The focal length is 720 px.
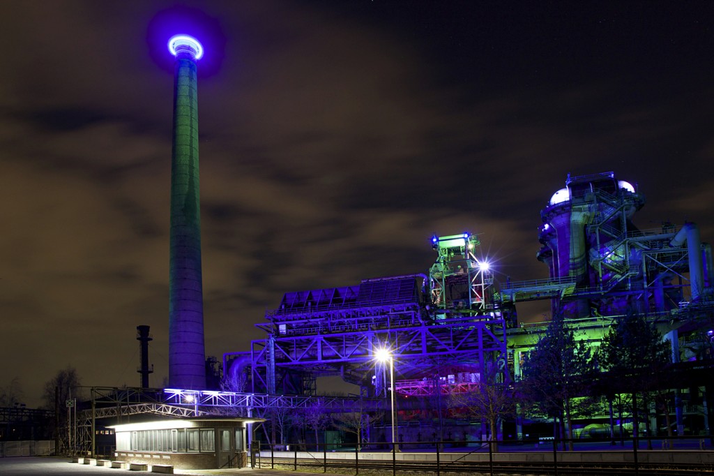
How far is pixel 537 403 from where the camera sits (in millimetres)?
64500

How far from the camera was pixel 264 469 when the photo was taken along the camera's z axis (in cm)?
3656

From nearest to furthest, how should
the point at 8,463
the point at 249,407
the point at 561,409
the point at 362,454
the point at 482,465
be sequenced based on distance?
1. the point at 482,465
2. the point at 362,454
3. the point at 8,463
4. the point at 561,409
5. the point at 249,407

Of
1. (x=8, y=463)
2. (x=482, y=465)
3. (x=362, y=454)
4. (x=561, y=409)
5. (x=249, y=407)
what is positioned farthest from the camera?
(x=249, y=407)

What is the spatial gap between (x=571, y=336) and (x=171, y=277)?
136 feet

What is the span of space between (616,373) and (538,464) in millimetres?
31119

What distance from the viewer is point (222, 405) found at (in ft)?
217

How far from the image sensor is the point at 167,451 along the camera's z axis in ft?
127

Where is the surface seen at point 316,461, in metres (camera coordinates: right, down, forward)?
(-2.23, 12.45, 40.09)

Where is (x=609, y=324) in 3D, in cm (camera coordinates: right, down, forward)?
(2786, 949, 7931)

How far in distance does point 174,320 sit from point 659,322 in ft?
171

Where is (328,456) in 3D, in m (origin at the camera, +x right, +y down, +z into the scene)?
(-1.86, 14.02, 46.31)

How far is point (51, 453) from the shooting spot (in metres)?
68.9

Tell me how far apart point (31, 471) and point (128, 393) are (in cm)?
1583

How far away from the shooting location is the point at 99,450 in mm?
61875

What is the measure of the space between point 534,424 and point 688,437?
163 ft

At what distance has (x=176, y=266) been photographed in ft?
253

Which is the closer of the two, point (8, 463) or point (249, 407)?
point (8, 463)

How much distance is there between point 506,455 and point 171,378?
4643 centimetres

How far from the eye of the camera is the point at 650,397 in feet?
199

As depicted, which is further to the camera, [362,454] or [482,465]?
[362,454]

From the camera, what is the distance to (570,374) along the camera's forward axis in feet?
202

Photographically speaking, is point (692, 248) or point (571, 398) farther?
point (692, 248)
